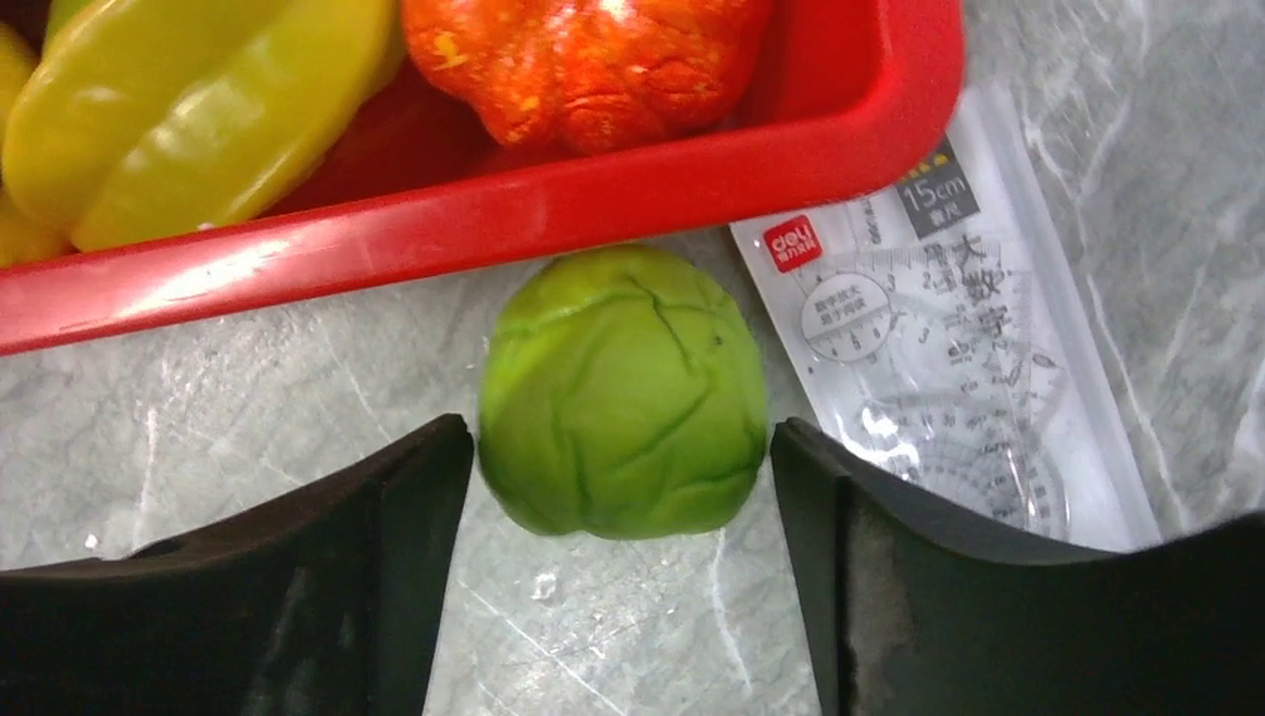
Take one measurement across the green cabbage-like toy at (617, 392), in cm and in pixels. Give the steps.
True span ≈ 6.0 cm
Opposite edges: (481, 392), (766, 392)
Span in the image = 766 - 481 = 285 px
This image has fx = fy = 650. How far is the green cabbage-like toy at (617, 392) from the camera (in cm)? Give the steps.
Depth = focal length × true span / span in the image = 650 × 6.0 / 285 = 13.7 cm
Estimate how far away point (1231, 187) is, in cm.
18.0
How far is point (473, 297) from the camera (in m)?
0.181
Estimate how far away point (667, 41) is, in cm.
11.5
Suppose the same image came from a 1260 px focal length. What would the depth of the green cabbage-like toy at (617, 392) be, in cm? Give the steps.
Depth = focal length × true span / span in the image = 1260 × 6.0 / 285 = 26.5 cm
